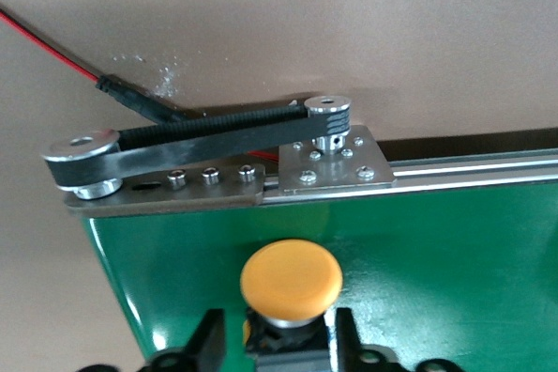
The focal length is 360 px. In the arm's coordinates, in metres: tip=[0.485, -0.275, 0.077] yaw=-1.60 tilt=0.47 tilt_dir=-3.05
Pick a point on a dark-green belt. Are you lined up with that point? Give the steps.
Dark-green belt: at (450, 241)
Spot straight below the gripper: (280, 327)
Offset right in the image ≈ 0.079 m
Offset up in the image ≈ 0.032 m
Image right, in the arm's axes = (cos(yaw), sin(yaw)) = (cos(-1.60), sin(-1.60)) = (-0.029, -1.000)
Image up, in the arm's axes = (-sin(yaw), cos(yaw)) = (1.000, -0.029)
Move = offset right · image right + offset up · image up = 0.079 · (-0.029, -1.000) + 0.032 · (1.000, -0.029) = (0.030, -0.080) m
New position = tip + move = (0.485, -0.275) + (0.030, -0.080) = (0.515, -0.355) m
Length of the move = √(0.030² + (-0.080)²) = 0.085 m
Lined up (within 0.02 m)? 0.085 ≥ 0.02, so no
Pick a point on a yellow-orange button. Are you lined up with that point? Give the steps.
Yellow-orange button: at (292, 285)
Spot straight below the gripper: (280, 327)
Offset right in the image ≈ 0.006 m
Offset up in the image ≈ 0.032 m
Image right, in the arm's axes = (cos(yaw), sin(yaw)) = (cos(-1.60), sin(-1.60)) = (-0.029, -1.000)
Image up, in the arm's axes = (-sin(yaw), cos(yaw)) = (1.000, -0.029)
Move = offset right · image right + offset up · image up = 0.006 · (-0.029, -1.000) + 0.032 · (1.000, -0.029) = (0.032, -0.007) m
New position = tip + move = (0.485, -0.275) + (0.032, -0.007) = (0.517, -0.282) m
Length of the move = √(0.032² + (-0.007)²) = 0.033 m
Lined up (within 0.02 m)? 0.033 ≥ 0.02, so no
